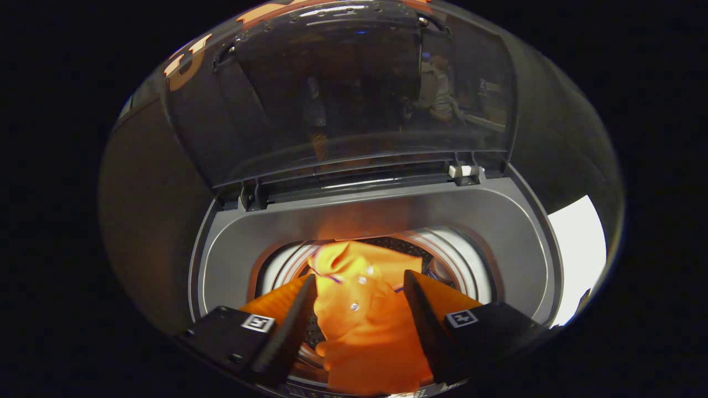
- please estimate depth for the spot at pixel (x=457, y=315)
(Unit: inches)
- 2.5 inches
- Which sits further from the lens, the spot at pixel (x=293, y=295) or the lid hinge @ (x=252, y=194)?
- The lid hinge @ (x=252, y=194)
- Q: distance between the spot at pixel (x=293, y=295) and the lid hinge @ (x=252, y=194) (inches)?
- 7.3 inches
- I want the one farther from the camera, the spot at pixel (x=290, y=309) or the spot at pixel (x=269, y=106).
- The spot at pixel (x=269, y=106)
- Distance of the spot at pixel (x=350, y=174) from the lens (inches)?
- 9.0 inches
- Measure the straight-line distance from the spot at pixel (x=457, y=315) to the spot at pixel (x=357, y=149). (Unit: inches)
- 8.3 inches
- So how far away from us is the spot at pixel (x=471, y=100) in this picture (inches)?
- 6.2 inches
